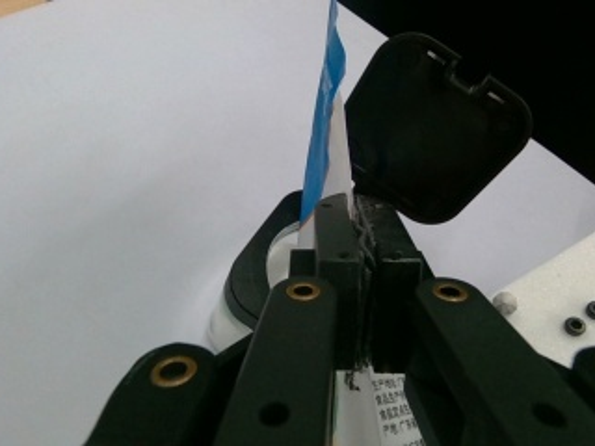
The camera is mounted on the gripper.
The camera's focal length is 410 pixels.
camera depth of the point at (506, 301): 3.9 inches
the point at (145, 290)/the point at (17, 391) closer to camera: the point at (17, 391)
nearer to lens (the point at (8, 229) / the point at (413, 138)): the point at (413, 138)
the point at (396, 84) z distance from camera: 6.6 inches
